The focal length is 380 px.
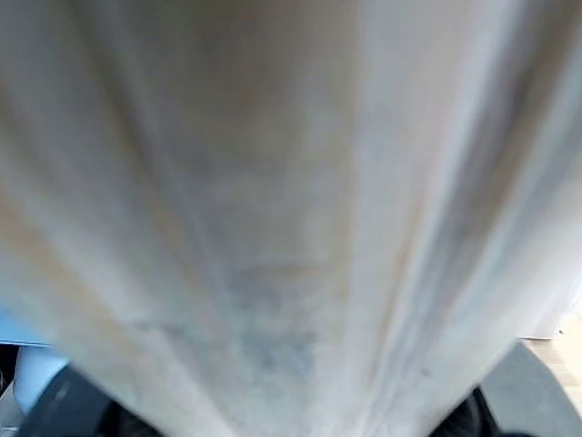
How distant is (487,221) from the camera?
46 mm

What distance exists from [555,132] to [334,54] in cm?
2.7

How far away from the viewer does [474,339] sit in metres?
0.053

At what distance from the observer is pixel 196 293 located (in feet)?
0.168

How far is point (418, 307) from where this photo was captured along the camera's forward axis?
0.050 metres

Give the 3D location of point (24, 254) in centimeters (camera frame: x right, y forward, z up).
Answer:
(-4.3, 6.2, -0.6)

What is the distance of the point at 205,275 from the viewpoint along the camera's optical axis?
50mm

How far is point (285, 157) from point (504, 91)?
0.025 m

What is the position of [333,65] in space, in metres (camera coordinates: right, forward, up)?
(0.004, 0.041, 0.016)

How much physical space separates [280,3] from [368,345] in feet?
0.140

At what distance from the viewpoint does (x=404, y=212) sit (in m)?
0.046

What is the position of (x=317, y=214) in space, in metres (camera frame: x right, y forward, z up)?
(0.003, 0.046, 0.001)

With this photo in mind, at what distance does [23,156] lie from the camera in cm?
5.4

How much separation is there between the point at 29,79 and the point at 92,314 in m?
0.033

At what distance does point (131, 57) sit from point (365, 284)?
3.8cm

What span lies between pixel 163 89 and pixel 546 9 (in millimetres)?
41

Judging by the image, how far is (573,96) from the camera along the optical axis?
43mm

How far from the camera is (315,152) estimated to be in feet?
0.144
